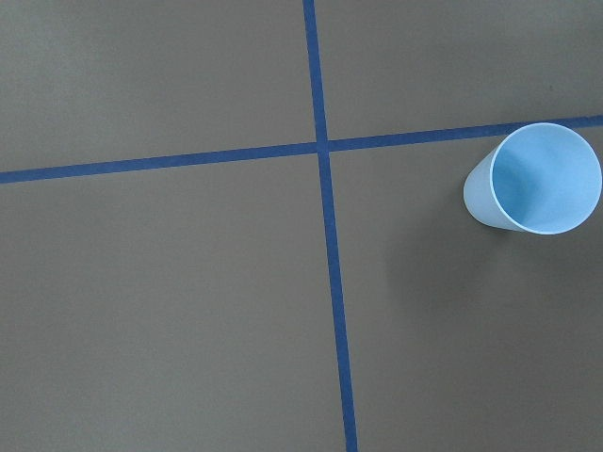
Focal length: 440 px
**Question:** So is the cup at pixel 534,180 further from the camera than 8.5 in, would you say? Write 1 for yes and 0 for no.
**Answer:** 1

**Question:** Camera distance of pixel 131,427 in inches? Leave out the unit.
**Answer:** 15.0

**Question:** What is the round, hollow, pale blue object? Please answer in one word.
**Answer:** Cup

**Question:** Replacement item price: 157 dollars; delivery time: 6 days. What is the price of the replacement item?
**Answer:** 157 dollars

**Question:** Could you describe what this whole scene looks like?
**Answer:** A plain grey surface is divided into four areas by two dark blue lines that cross near the top middle. A single light blue cup sits on the right side, over part of one line. The rest of the surface is empty.

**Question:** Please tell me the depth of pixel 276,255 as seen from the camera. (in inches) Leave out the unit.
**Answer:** 15.1

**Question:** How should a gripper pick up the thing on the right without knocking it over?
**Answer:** Close gently on its rim or around its sides, then lift it straight up.

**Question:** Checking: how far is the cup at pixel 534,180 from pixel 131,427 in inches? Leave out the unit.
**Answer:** 15.9

